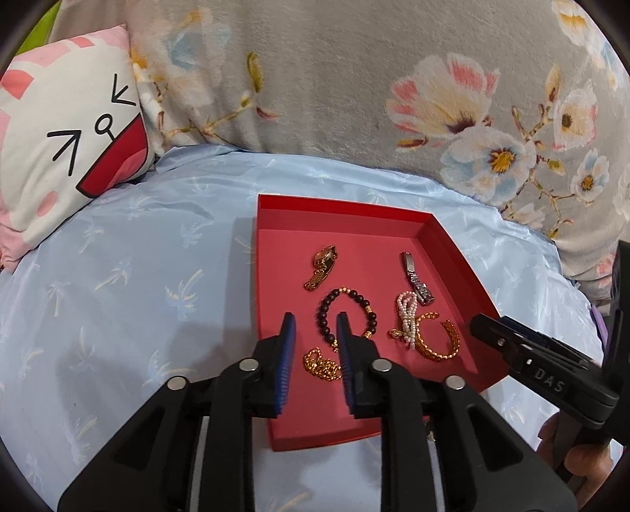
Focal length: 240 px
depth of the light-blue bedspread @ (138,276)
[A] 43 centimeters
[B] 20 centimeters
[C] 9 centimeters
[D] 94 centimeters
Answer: B
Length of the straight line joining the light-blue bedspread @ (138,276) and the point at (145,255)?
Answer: 3 centimeters
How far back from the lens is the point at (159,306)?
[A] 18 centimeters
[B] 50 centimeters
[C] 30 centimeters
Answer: A
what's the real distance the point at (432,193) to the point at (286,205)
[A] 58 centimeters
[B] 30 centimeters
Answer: B
